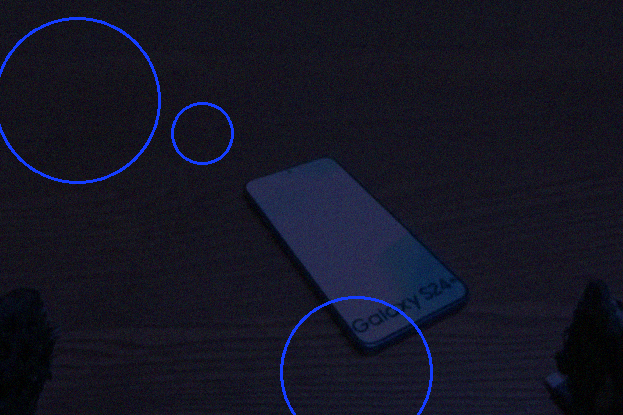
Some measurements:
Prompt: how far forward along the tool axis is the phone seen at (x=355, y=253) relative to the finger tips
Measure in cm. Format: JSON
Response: {"value_cm": 19.4}

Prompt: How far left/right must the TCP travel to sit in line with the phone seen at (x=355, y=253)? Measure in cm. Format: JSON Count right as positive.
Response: {"right_cm": 2.3}

